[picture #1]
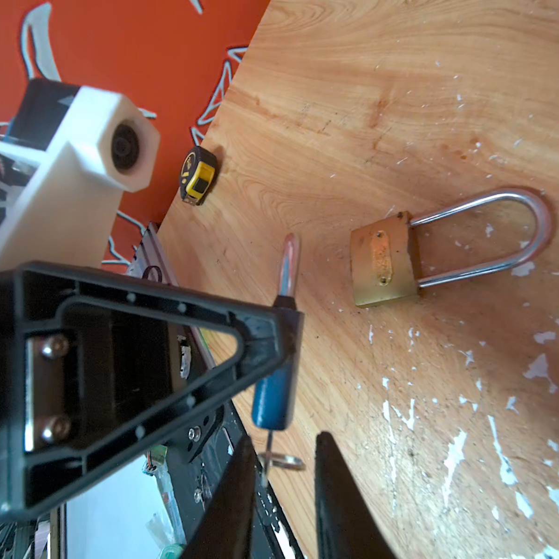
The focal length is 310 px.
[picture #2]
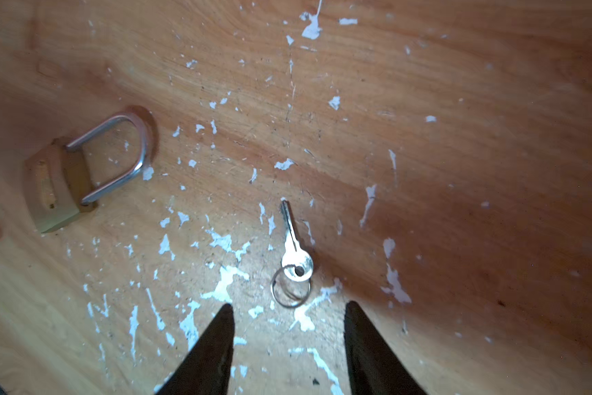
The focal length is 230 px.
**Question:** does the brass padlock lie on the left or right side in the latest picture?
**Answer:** left

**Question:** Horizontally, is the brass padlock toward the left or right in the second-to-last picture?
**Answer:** right

